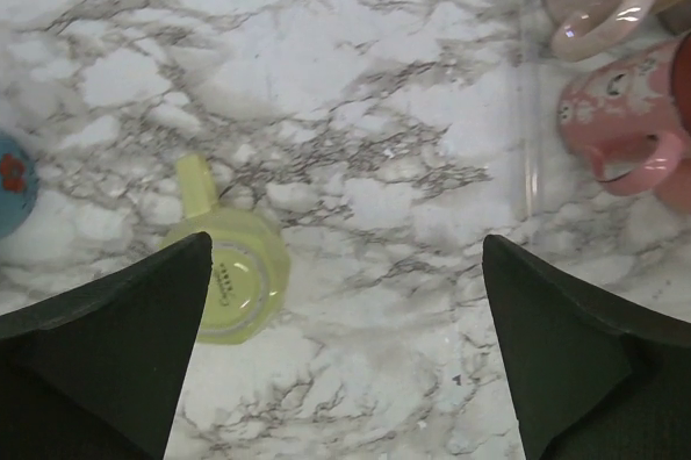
**Question:** For the shortest reach from an image edge to the blue mug, should the arm enter from the right or left edge?
**Answer:** left

**Question:** If a horizontal line swept up the image from its bottom edge, which would it touch first, the handle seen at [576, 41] or the blue mug?
**Answer:** the blue mug

**Question:** Swiping the blue mug toward the gripper: left or right, from the camera's view?
**Answer:** right

**Question:** Nudging the handle so it sits nearer the image's vertical centre line means moving it which way, left or right?
**Answer:** left

